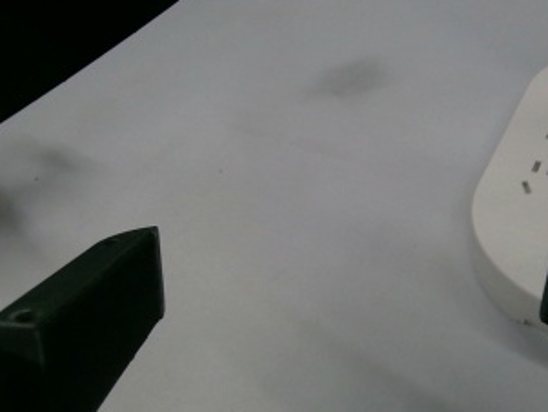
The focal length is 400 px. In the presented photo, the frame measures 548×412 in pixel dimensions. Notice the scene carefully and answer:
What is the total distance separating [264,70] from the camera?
15.17 inches

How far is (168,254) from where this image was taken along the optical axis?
0.268 metres

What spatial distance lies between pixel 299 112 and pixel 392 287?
6.90 inches

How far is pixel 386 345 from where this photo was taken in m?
0.176

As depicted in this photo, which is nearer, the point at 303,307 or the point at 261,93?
the point at 303,307

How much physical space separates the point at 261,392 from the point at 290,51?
316 mm

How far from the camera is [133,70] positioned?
49.9 centimetres

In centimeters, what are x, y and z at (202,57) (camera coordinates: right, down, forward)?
(-7.8, -16.6, 45.3)

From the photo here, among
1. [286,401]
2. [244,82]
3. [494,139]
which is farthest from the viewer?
[244,82]

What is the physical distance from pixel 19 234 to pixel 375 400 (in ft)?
1.049

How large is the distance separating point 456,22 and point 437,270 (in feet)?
0.794

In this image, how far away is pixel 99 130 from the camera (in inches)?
16.73

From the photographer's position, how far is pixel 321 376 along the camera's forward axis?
0.179 metres

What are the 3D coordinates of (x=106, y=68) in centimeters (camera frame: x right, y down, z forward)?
(-21.7, -17.9, 53.7)

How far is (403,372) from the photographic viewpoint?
0.166m

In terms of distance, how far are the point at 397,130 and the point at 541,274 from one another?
0.147m

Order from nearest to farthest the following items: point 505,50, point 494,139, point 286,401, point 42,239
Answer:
1. point 286,401
2. point 494,139
3. point 505,50
4. point 42,239

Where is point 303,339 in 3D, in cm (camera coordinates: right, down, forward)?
(1.5, 6.6, 19.4)

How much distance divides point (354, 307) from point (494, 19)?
271 millimetres

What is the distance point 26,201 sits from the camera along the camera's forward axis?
0.380 meters

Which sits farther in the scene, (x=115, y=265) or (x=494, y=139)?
(x=494, y=139)

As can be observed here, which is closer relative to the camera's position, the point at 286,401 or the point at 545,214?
the point at 545,214

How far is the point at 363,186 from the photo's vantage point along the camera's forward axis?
0.799 feet
